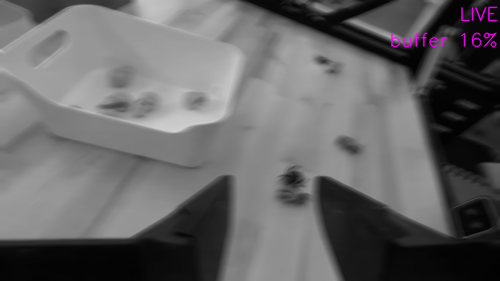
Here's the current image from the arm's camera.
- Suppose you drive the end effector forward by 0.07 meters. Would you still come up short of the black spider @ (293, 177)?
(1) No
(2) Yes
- 2
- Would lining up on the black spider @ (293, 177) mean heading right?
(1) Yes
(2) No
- 1
